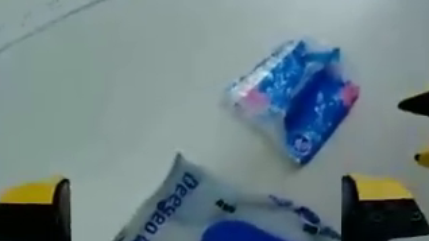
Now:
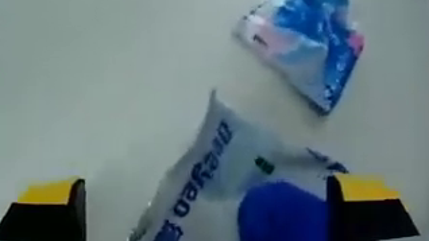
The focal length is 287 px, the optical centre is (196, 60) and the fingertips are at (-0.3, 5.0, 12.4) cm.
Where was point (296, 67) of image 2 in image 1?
[274, 126]
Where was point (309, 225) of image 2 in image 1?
out of view
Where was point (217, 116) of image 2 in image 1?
[182, 169]
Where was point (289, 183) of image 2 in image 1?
[246, 222]
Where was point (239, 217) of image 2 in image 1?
out of view
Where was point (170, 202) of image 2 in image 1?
[141, 223]
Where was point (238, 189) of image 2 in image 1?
[200, 222]
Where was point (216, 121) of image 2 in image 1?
[180, 173]
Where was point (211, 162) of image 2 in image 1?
[174, 201]
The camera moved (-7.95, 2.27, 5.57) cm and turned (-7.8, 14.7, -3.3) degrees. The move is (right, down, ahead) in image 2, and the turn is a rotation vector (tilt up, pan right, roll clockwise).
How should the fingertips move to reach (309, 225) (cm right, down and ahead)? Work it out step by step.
Same point in image 1: out of view, so can't triangulate
Depth ≈ 14.7 cm
Right of the camera ≈ 7.0 cm
Down from the camera ≈ 10.2 cm
From the fingertips = (right, down, depth) - fingertips = (7.0, 10.2, 14.7) - (-0.3, 5.0, 12.4) = (7.3, 5.2, 2.3) cm
Would closing now pinch that exact spot? no
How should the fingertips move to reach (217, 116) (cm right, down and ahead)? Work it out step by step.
Same point in image 1: (182, 169)
Lens distortion: small
Corrected for the turn = (182, 169) rotated by (7.8, -14.7, 3.3) degrees = (102, 127)
Shift in x = 102 - 217 = -115 px
Pixels from centre = 102 - 196 = -94 px
Depth = (focal length * move right - pixels from centre * move ahead) / shift = (287 * (-7.95) - (-94) * 5.57) / (-115) = (-2281.65 - (-523.58)) / (-115) = -1758.07 / (-115) = 15.3 cm
Right of the camera = (x - centre x) * depth / focal length = (217 - 196) * 15.3 / 287 = 1.1 cm
Down from the camera = (y - centre y) * depth / focal length = (116 - 60) * 15.3 / 287 = 3.0 cm
From the fingertips = (right, down, depth) - fingertips = (1.1, 3.0, 15.3) - (-0.3, 5.0, 12.4) = (1.4, -2.0, 2.9) cm
Would closing now pinch that exact spot? no
